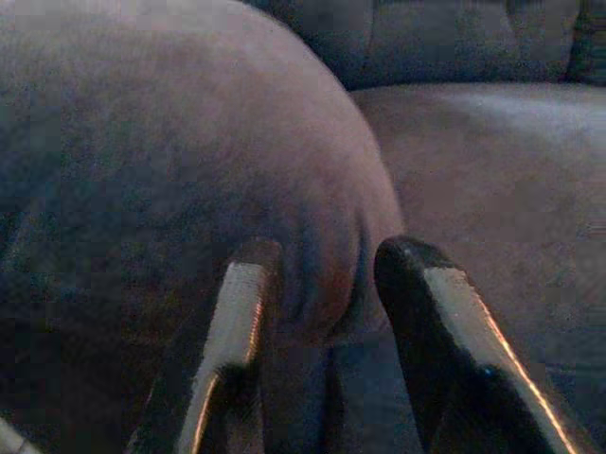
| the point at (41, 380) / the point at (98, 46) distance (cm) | 19 |
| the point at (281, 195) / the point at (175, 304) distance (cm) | 5 |
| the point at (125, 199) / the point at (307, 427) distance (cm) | 21 |
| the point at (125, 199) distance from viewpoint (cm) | 12 |
